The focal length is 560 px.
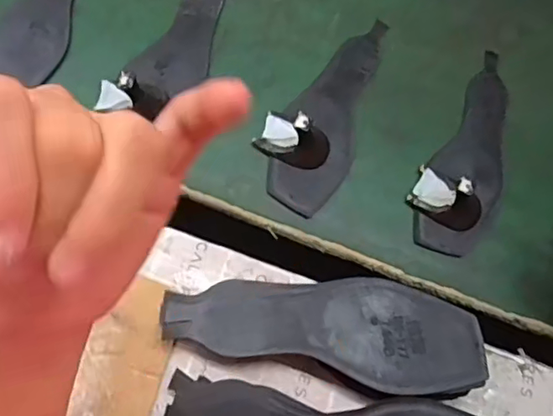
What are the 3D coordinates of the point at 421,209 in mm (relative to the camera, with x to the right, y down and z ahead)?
(140, 1, 541)

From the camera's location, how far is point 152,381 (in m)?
0.444

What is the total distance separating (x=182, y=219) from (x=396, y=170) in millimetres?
214

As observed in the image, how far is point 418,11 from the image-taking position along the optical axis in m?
0.625

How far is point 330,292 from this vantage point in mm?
444

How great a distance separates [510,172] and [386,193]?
0.429ft

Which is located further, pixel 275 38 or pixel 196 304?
pixel 275 38

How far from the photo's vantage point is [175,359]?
0.448m

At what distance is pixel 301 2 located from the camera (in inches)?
24.05

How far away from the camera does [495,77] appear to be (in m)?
0.607

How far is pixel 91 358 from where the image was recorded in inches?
17.52

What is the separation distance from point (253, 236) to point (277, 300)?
10.7cm

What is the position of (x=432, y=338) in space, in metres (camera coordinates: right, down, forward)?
(0.119, 0.099, 0.432)

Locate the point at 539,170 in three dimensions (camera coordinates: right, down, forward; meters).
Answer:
(0.266, -0.039, 0.566)

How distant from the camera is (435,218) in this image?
1.764ft

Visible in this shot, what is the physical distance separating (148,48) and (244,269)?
259 mm

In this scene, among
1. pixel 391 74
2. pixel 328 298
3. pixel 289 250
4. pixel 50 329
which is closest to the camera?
pixel 50 329

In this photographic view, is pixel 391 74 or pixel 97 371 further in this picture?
pixel 391 74

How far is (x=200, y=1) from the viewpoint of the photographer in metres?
0.593

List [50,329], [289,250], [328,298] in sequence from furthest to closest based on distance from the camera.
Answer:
[289,250] > [328,298] > [50,329]

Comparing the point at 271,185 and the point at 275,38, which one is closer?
the point at 271,185

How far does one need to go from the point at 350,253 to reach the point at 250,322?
0.137m

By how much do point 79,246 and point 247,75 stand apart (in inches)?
17.70
